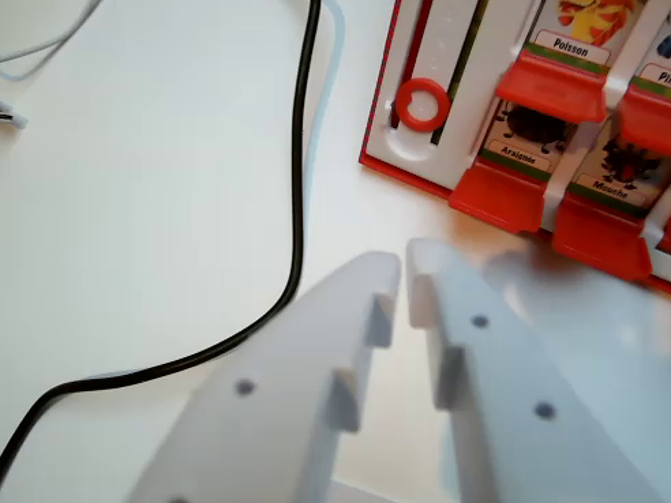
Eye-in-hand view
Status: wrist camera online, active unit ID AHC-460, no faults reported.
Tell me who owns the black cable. Can't tell from the photo.
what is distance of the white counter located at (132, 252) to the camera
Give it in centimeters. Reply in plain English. Around 20.9 centimetres.
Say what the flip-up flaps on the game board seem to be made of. The flaps seem to be made of plastic.
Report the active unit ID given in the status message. AHC-460
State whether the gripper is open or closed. The gripper is closed or nearly closed, with its fingertips almost touching.
